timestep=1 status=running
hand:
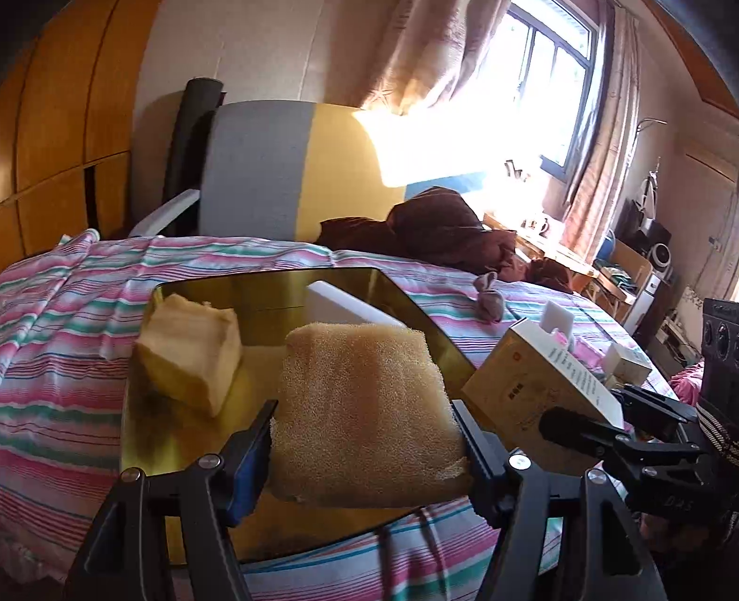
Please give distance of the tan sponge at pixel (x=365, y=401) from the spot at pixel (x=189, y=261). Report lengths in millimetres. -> 398
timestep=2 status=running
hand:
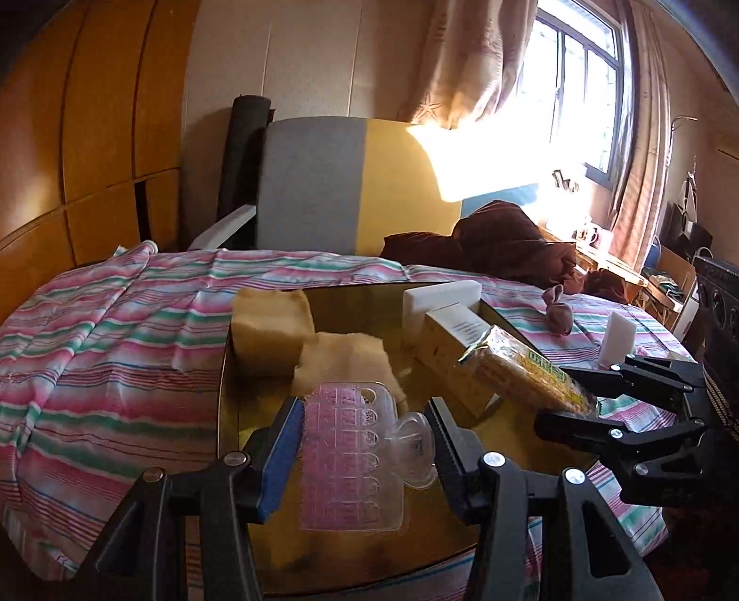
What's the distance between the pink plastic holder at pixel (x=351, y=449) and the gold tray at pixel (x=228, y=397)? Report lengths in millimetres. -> 126
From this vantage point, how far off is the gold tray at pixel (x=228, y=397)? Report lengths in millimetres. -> 183
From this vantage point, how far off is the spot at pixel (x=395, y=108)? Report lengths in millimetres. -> 1059
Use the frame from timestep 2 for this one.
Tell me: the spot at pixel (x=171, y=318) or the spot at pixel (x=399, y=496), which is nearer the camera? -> spot at pixel (x=399, y=496)
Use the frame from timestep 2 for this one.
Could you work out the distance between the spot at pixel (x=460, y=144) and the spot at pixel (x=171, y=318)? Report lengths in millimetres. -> 1078
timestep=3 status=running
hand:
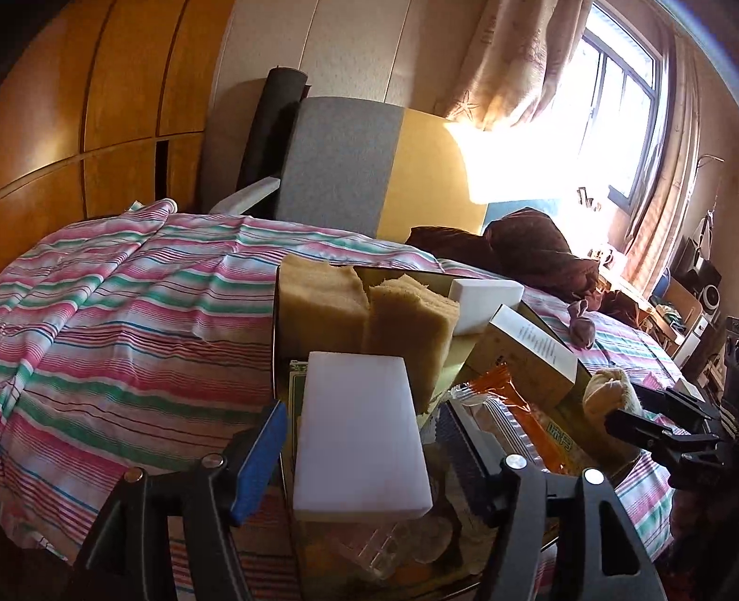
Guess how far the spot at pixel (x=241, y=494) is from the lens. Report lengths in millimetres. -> 59
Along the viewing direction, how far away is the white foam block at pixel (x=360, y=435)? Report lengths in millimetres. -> 112
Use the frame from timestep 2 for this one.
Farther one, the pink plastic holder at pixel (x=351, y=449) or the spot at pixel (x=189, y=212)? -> spot at pixel (x=189, y=212)
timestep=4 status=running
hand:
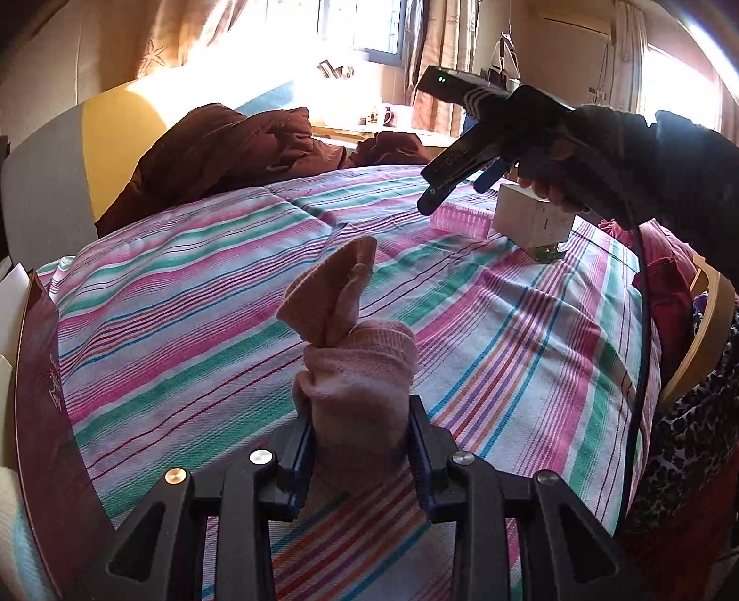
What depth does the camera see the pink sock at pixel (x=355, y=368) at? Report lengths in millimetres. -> 99
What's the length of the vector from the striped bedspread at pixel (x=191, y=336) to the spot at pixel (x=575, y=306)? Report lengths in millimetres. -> 279
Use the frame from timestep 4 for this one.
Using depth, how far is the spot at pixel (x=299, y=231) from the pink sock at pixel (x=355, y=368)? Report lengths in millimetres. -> 202
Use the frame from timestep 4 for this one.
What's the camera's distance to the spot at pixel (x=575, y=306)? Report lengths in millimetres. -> 195
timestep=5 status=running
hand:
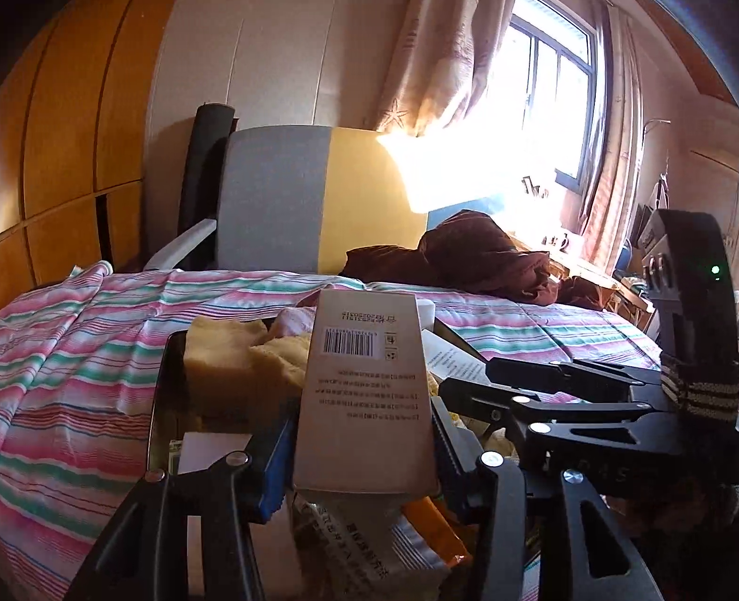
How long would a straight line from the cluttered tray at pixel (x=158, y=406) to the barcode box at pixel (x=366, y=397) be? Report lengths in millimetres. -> 160
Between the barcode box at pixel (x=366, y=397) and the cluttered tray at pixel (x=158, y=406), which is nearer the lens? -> barcode box
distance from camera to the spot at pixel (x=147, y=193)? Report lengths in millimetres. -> 974
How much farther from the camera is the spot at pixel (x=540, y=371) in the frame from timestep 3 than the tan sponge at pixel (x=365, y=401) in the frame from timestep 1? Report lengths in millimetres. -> 106
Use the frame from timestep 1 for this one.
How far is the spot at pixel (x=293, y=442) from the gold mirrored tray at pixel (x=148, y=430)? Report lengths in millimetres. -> 170
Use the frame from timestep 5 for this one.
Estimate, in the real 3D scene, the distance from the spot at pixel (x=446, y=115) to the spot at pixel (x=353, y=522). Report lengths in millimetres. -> 1242
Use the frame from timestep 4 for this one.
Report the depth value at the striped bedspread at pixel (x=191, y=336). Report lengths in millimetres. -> 146
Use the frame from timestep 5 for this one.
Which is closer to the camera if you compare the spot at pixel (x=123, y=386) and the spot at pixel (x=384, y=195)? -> spot at pixel (x=123, y=386)
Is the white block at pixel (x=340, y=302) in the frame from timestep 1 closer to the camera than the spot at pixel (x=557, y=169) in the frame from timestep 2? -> yep
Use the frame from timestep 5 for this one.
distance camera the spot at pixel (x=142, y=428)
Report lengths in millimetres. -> 173
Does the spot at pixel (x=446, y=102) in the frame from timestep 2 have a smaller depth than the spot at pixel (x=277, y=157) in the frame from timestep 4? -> nope
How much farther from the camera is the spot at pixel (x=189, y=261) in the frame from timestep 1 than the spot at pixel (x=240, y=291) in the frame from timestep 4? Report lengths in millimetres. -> 187
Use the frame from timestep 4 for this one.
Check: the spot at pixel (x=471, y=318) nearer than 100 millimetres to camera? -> nope
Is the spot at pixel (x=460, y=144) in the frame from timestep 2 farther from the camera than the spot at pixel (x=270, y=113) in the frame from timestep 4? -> yep
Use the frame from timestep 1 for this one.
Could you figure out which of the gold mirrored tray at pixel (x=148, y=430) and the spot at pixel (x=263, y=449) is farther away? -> gold mirrored tray at pixel (x=148, y=430)
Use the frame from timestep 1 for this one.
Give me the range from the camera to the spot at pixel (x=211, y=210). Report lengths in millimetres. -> 879
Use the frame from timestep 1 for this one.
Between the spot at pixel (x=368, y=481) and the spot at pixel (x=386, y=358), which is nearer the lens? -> spot at pixel (x=368, y=481)
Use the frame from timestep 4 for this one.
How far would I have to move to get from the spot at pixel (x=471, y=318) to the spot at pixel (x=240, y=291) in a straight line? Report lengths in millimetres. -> 155
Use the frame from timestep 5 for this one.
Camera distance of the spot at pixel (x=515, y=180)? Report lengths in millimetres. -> 1180
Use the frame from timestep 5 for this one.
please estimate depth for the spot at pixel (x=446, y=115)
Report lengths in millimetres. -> 958
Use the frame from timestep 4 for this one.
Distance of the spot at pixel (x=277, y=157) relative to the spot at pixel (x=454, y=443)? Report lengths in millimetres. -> 407
